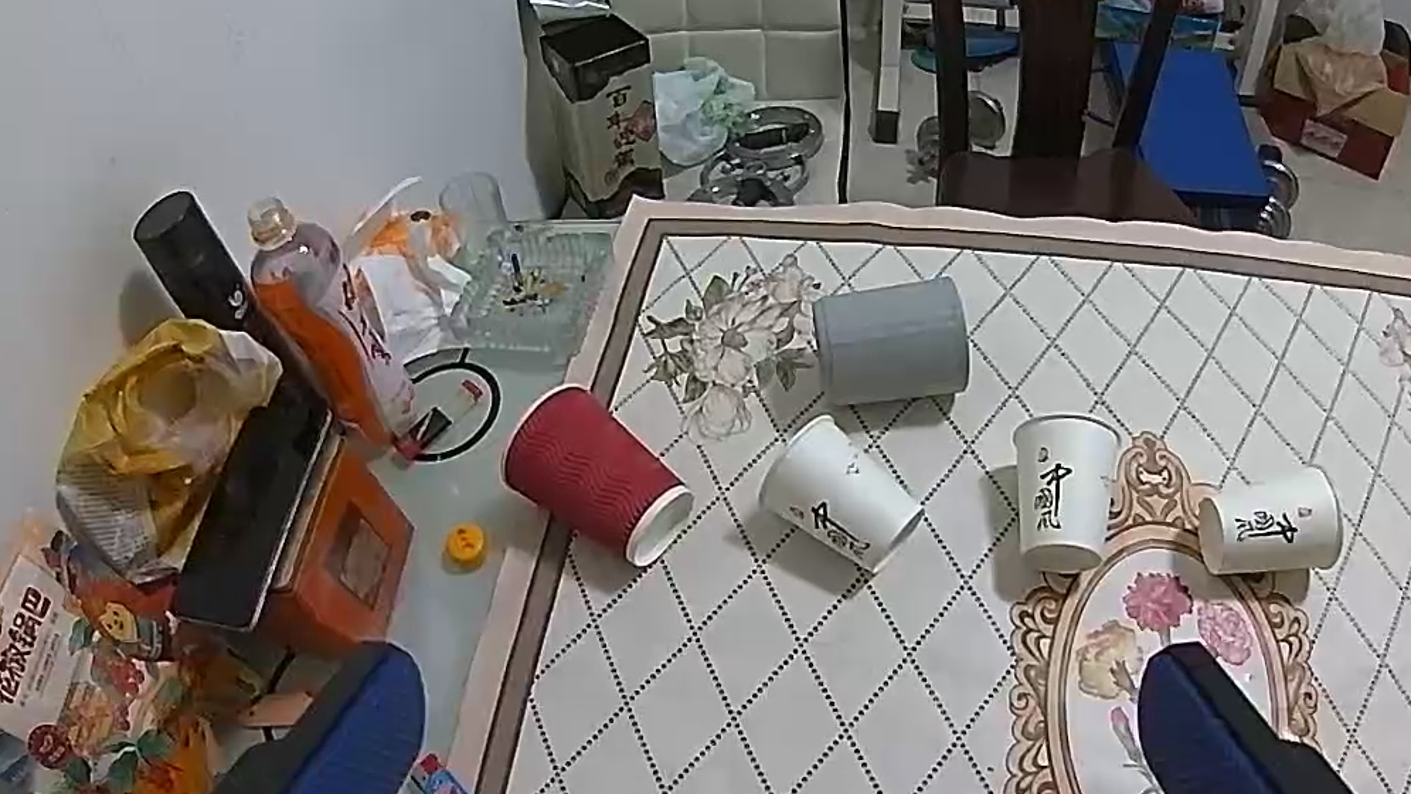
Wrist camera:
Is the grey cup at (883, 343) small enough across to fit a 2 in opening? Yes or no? no
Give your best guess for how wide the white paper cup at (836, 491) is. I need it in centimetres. About 6.2 cm, judging by the image.
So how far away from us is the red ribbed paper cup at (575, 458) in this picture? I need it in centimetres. It's roughly 54.8 cm from the lens.
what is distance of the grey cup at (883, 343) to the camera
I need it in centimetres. 59.5 cm.
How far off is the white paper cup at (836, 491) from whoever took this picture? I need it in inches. The camera is 21.2 in from the white paper cup at (836, 491).
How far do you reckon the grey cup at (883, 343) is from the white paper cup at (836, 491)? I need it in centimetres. Looks like 11.6 cm.
